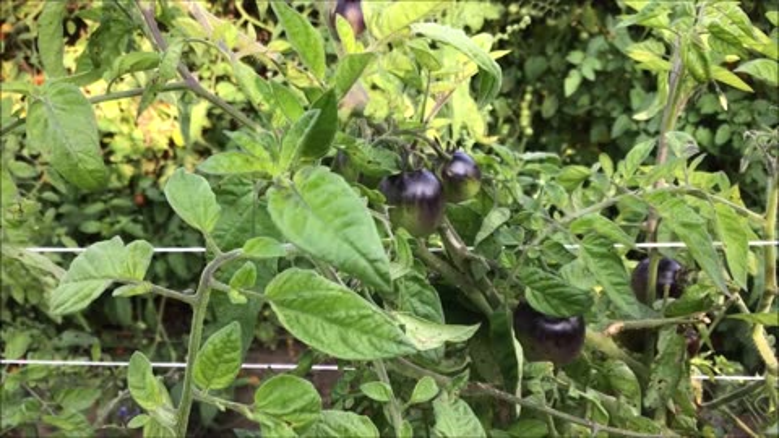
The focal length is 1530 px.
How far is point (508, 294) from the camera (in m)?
1.033
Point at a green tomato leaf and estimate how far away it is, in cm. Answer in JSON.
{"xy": [333, 318], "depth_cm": 74.5}
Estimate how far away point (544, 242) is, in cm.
103.0
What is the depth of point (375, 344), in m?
0.734
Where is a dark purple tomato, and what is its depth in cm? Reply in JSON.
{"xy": [549, 334], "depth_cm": 99.6}
